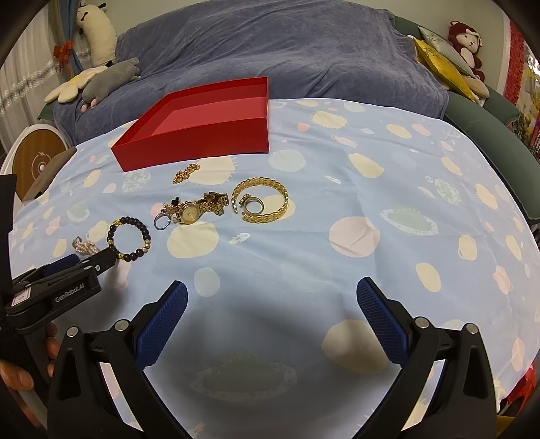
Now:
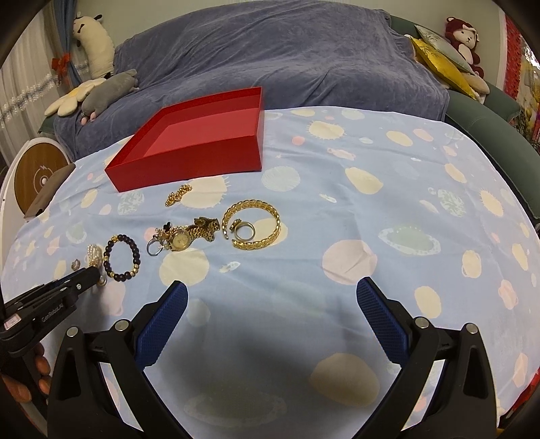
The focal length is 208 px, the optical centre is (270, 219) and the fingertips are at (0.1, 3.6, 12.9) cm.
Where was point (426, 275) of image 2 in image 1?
[425, 252]
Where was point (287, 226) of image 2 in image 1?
[294, 203]
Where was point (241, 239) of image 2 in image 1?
[250, 213]
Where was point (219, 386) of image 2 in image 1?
[228, 358]
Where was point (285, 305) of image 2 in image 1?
[294, 274]
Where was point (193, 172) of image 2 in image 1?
[201, 152]
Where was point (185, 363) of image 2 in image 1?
[193, 335]
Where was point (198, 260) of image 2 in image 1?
[208, 232]
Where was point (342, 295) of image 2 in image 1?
[348, 266]
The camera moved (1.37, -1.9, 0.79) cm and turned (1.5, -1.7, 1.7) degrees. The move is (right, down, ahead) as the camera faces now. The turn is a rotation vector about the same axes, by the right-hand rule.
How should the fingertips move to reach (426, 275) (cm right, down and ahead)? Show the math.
Match in image 1: (425, 252)
Lens distortion: too large to triangulate
Estimated depth ≈ 14.7 cm
Right of the camera ≈ 14.4 cm
Down from the camera ≈ 5.1 cm
Offset = (right, down, depth) − fingertips = (14.4, 5.1, 14.7) − (0.1, 3.6, 12.9) = (14.3, 1.5, 1.8) cm
If I closed now, would that point be between the fingertips? no
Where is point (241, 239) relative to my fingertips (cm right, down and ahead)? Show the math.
Match in image 1: (250, 213)
Lens distortion: small
Corrected for the turn = (250, 213) rotated by (-1.5, 1.7, -1.7) degrees = (256, 219)
Disparity in y = 219 − 239 = -20 px
Pixels from centre = 219 − 219 = 0 px
Depth = (focal length × move down − pixels from centre × move ahead) ÷ disparity = (208 × (-1.9) − 0 × 0.79) ÷ (-20) = (-395.2 − 0) ÷ (-20) = -395.2 ÷ (-20) = 19.8 cm
Right of the camera = (x − centre x) × depth ÷ focal length = (241 − 270) × 19.8 ÷ 208 = -2.8 cm
Down from the camera = (y − centre y) × depth ÷ focal length = (239 − 219) × 19.8 ÷ 208 = 1.9 cm
Offset = (right, down, depth) − fingertips = (-2.8, 1.9, 19.8) − (0.1, 3.6, 12.9) = (-2.9, -1.7, 6.9) cm
If I closed now, would that point be between the fingertips? no
